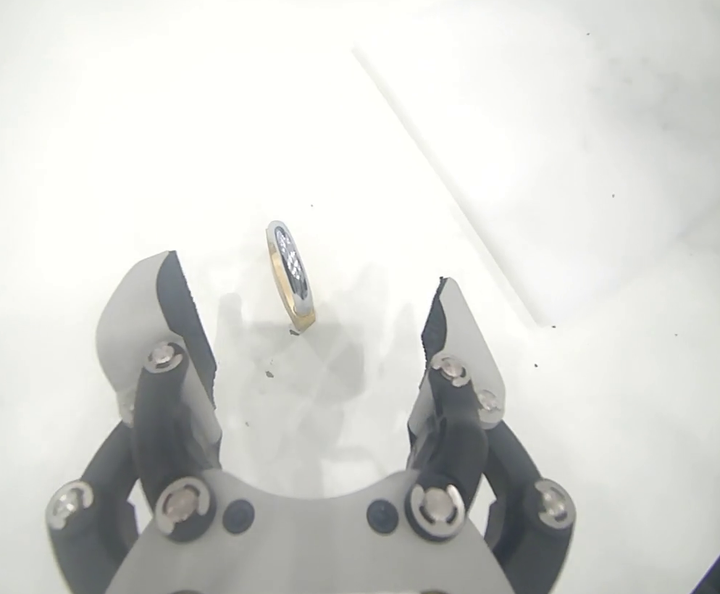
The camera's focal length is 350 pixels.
[request] Checking: how far is point x=298, y=471 from my camera right now? Give it in millimetres. Format: JSON
[reply] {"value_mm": 168}
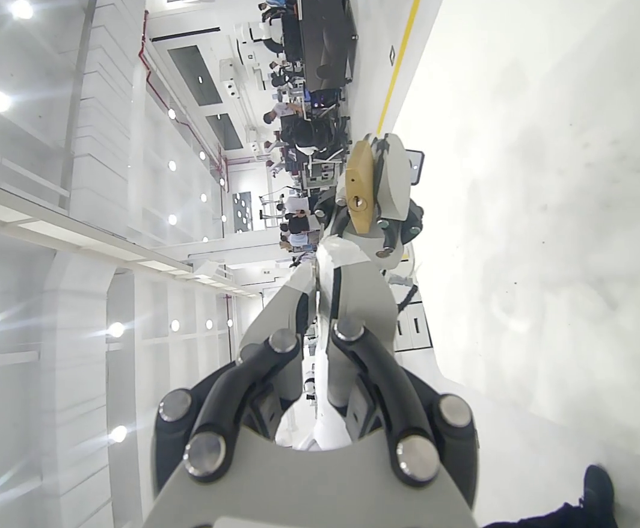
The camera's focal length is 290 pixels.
[request] Checking: how far is the lock at x=359, y=188 from my camera right now? Give it in millimetres. Format: JSON
[reply] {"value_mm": 168}
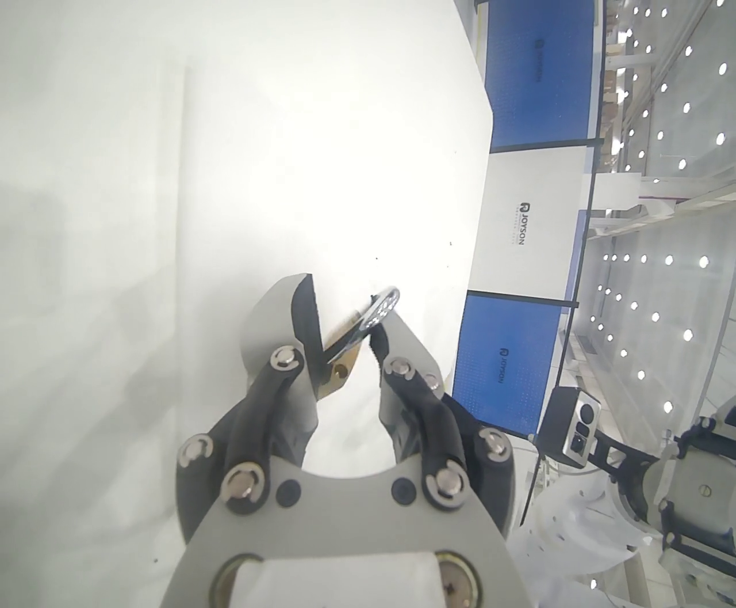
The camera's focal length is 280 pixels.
[request] Checking: how far is point x=586, y=182 from my camera right now? Give it in millimetres. Format: JSON
[reply] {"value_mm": 2210}
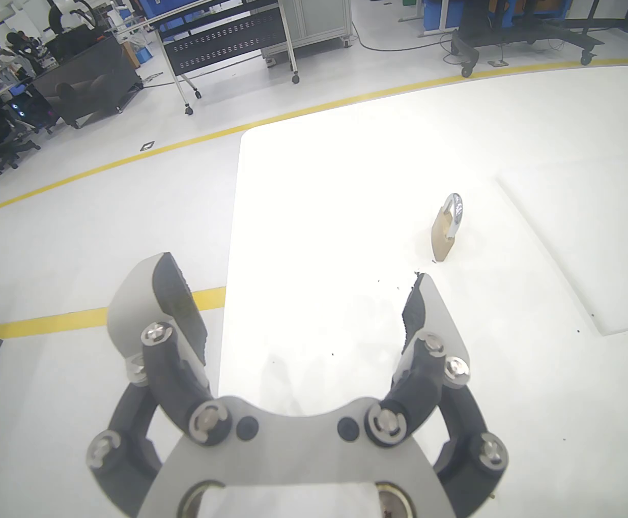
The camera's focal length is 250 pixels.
[request] Checking: how far is the padlock at x=447, y=231 from my camera right now? Give it in millimetres. Format: JSON
[reply] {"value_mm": 233}
